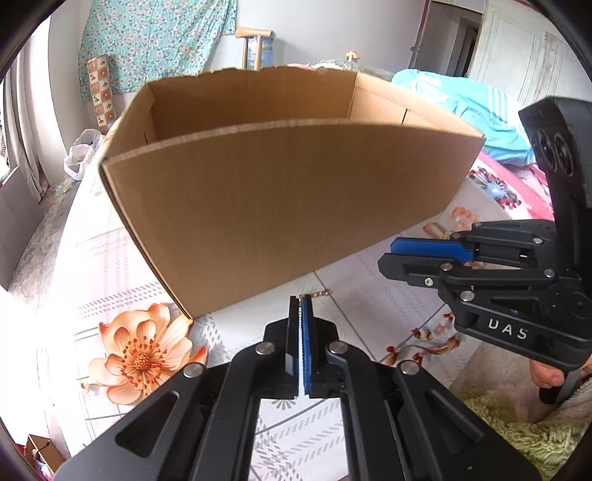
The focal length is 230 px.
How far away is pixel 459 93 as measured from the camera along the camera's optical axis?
503mm

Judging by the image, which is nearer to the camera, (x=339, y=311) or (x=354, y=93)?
(x=339, y=311)

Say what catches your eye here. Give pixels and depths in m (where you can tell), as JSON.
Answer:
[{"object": "flowered cloth", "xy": [121, 266], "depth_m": 0.142}, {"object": "gold chain", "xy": [316, 293]}, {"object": "open box", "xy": [281, 207], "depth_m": 0.092}]

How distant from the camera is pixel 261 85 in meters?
0.222

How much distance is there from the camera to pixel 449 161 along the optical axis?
137mm

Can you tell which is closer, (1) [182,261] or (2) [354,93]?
(1) [182,261]

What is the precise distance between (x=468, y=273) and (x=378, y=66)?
2782 mm

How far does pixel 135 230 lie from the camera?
65 millimetres

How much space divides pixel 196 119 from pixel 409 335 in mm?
298

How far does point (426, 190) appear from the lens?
0.509 ft

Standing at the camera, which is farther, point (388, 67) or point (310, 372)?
point (388, 67)

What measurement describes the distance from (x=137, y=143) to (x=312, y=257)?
0.127 m

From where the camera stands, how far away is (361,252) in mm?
181

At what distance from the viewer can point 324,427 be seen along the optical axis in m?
0.098

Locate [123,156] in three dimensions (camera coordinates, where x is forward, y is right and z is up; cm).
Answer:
(4.6, -4.8, 2.6)

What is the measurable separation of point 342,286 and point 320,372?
0.095 m

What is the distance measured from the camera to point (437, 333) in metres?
0.139

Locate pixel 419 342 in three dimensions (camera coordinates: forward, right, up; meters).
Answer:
(0.134, 0.086, -0.066)
